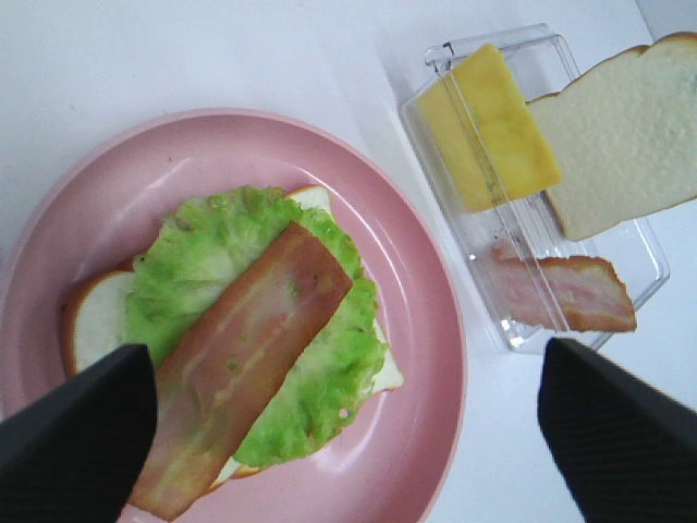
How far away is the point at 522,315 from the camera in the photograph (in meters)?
0.329

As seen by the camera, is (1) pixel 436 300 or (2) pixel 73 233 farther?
(1) pixel 436 300

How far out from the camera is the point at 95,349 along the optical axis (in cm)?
19.5

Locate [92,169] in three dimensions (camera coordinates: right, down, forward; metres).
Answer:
(-0.095, -0.026, 0.203)

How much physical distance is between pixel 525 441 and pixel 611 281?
0.127m

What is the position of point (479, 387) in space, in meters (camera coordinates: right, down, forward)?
(0.080, 0.090, 0.325)

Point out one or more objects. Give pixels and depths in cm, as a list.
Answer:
- bacon strip (245, 354): 21.3 cm

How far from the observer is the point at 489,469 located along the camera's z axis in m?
0.313

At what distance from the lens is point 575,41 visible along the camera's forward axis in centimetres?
48.9

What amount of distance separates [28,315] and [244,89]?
14.9 cm

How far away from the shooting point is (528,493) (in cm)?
32.5

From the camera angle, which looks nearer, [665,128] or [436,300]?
[436,300]

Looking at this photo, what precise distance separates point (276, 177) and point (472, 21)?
23.1 centimetres

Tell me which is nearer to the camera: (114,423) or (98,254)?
(114,423)

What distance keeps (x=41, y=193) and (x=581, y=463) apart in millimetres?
211

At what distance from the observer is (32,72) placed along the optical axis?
224 millimetres

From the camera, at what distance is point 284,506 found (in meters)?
0.239

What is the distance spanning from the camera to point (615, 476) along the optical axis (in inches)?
3.67
